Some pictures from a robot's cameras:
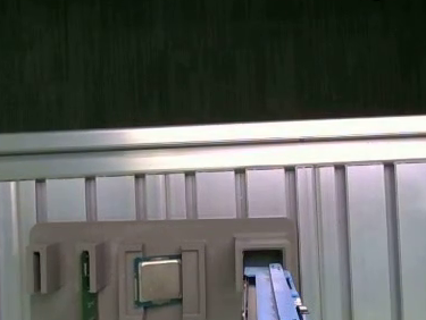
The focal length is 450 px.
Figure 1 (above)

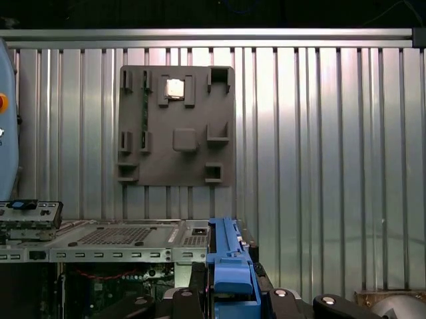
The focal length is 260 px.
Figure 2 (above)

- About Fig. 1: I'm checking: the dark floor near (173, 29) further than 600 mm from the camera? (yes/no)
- Yes
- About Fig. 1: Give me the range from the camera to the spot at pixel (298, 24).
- 1190 mm
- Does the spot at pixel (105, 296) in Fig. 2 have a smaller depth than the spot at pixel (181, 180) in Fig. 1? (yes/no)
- No
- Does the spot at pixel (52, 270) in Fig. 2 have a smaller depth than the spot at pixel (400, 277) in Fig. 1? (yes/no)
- No
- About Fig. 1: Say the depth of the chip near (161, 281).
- 338 mm
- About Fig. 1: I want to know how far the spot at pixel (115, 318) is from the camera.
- 346 mm
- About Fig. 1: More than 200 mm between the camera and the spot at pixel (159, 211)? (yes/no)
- Yes
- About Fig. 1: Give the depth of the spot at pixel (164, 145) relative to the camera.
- 361 mm
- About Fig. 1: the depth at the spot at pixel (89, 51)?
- 1221 mm
